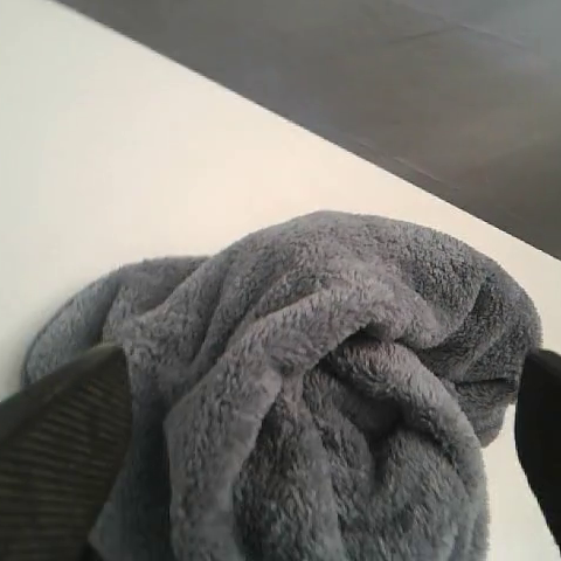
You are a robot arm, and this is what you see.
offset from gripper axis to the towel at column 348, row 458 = 0.4 inches to the right, 2.8 inches down
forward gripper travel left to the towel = 2.9 inches
